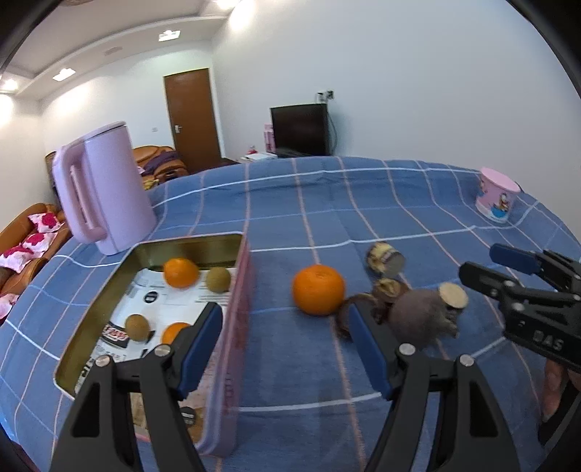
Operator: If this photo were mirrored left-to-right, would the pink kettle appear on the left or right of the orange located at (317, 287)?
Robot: right
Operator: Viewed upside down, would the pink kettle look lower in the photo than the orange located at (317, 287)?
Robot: yes
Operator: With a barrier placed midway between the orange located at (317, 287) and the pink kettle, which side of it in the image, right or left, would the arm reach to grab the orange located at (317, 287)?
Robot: right
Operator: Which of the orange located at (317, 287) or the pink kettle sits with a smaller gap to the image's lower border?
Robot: the orange
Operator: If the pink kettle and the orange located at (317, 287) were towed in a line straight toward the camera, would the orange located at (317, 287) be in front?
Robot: yes
